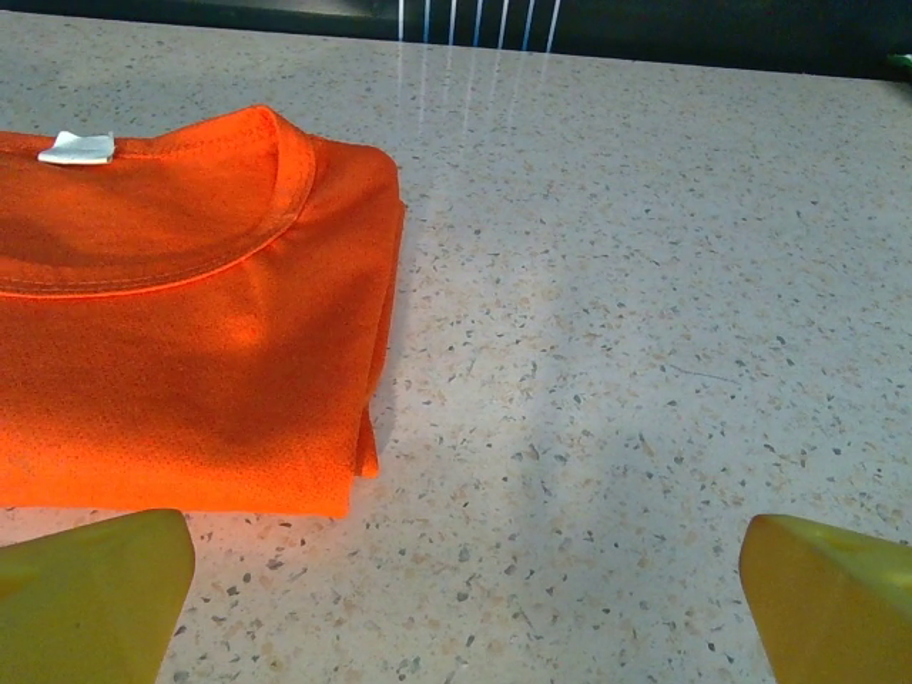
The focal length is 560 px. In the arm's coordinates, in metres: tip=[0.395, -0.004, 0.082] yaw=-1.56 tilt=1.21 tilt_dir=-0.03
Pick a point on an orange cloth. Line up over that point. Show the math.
Orange cloth: at (197, 284)
Spot straight below the gripper: (433, 650)
Error right in the picture ≈ -0.088 m
Error up in the picture ≈ 0.104 m
Picture right, in the arm's axes = (cos(yaw), sin(yaw)) = (cos(-1.56), sin(-1.56)) = (0.011, -1.000)
Picture up, in the arm's axes = (-sin(yaw), cos(yaw)) = (1.000, 0.011)
Move = error right × picture right + error up × picture up = -0.088 × (0.011, -1.000) + 0.104 × (1.000, 0.011) = (0.103, 0.089) m
New position = tip + move = (0.395, -0.004) + (0.103, 0.089) = (0.498, 0.085) m
Distance to move = √(0.103² + 0.089²) = 0.136 m
Already lined up (within 0.02 m)? 0.136 ≥ 0.02, so no
